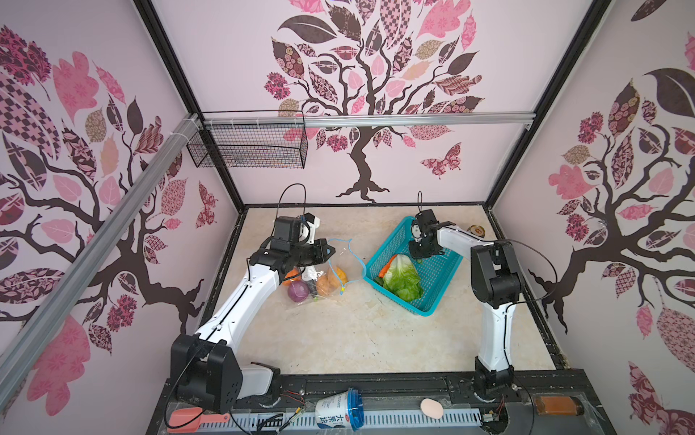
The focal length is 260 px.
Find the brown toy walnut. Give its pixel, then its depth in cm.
(323, 283), 91.4 cm
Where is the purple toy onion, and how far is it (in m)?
(298, 290), 0.898 m
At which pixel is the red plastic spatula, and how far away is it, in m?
(205, 418), 0.717 m
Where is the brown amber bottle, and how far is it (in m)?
(572, 405), 0.699 m
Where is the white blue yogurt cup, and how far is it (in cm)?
(345, 410), 65.6 cm
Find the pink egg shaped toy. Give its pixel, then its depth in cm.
(432, 408), 72.1 cm
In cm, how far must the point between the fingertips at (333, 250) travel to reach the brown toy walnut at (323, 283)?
16.2
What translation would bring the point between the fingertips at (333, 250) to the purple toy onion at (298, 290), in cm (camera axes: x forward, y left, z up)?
8.0, 12.8, -14.4
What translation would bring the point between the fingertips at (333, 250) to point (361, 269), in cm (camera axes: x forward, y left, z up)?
4.6, -8.8, -6.6
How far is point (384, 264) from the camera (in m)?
1.005
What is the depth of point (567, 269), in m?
0.834
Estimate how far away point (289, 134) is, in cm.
95.1
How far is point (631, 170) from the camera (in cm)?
63.7
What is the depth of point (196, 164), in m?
0.880
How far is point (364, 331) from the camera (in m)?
0.877
